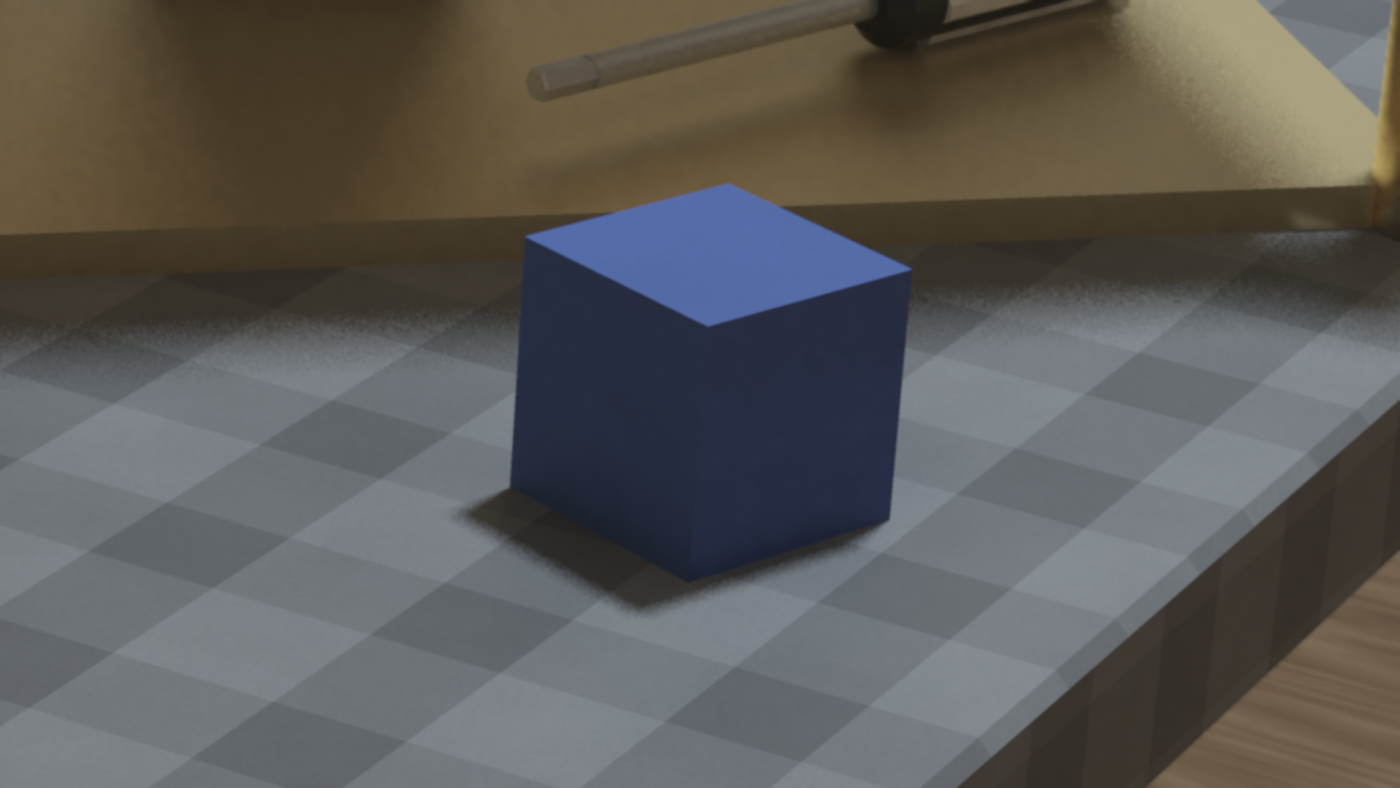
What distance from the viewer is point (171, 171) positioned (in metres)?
0.834

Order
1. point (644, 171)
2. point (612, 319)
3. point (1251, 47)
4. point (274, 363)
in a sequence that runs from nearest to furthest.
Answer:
point (612, 319)
point (274, 363)
point (644, 171)
point (1251, 47)

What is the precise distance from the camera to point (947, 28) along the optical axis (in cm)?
90.1

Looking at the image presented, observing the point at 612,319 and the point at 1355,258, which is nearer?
the point at 612,319

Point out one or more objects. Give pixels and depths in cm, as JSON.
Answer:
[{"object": "cube", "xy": [709, 380], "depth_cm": 72.4}]

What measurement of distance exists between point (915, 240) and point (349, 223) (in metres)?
0.084

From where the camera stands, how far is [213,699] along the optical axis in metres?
0.696

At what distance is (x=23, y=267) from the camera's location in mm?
810

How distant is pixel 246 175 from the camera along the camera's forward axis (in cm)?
83.4

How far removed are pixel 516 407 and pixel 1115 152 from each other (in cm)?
14.7

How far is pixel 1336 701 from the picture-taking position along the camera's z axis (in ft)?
7.471

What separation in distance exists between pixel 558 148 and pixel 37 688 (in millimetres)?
182

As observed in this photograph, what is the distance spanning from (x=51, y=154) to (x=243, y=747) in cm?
17.4

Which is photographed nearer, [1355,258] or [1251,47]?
[1355,258]

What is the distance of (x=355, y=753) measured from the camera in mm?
685

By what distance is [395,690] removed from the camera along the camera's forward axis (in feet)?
2.300

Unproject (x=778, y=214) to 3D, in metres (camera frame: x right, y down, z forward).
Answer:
(0.010, -0.023, 0.757)

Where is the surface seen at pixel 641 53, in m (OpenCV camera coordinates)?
(-0.009, -0.050, 0.862)
